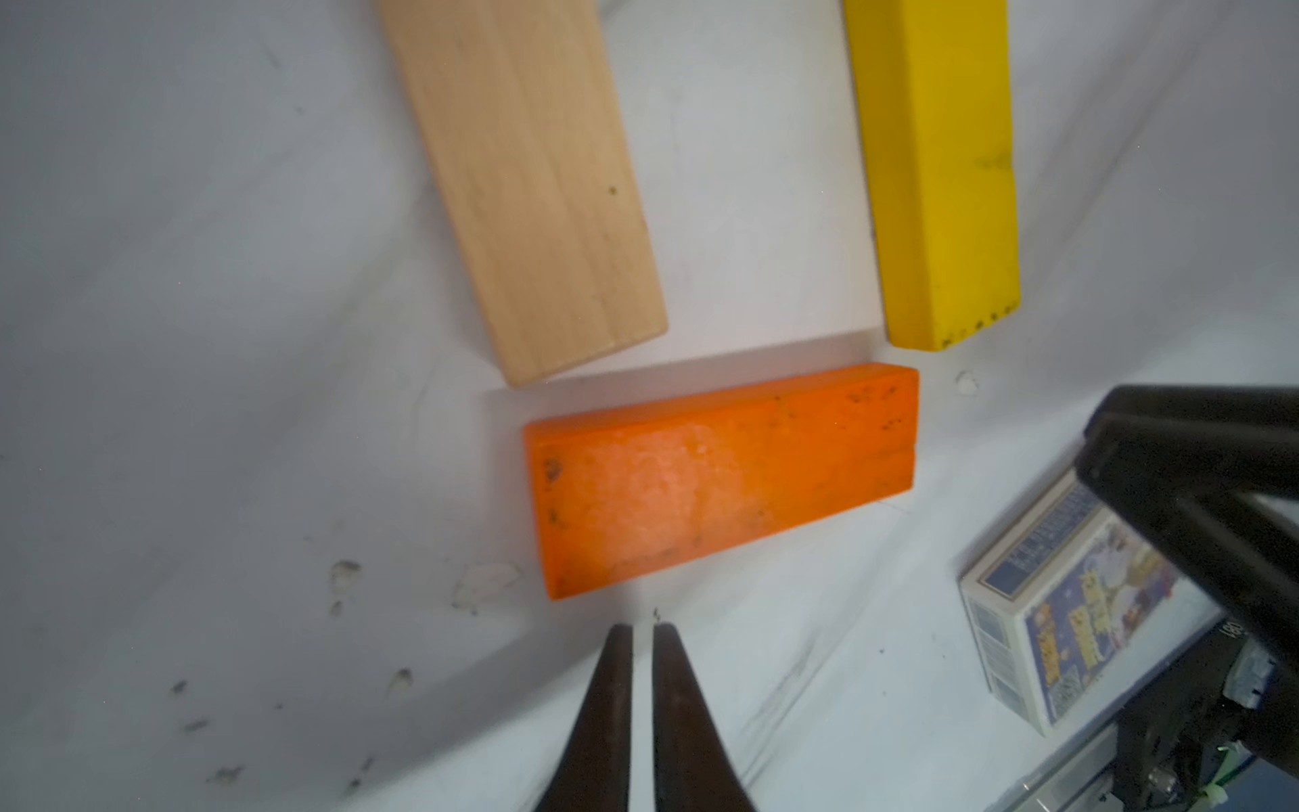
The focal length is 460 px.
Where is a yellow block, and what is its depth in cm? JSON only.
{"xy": [931, 63], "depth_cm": 9.0}
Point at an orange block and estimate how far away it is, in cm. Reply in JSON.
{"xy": [670, 480], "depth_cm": 8.7}
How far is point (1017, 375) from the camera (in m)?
0.140
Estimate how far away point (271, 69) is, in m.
0.064
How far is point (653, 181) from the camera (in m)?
0.086
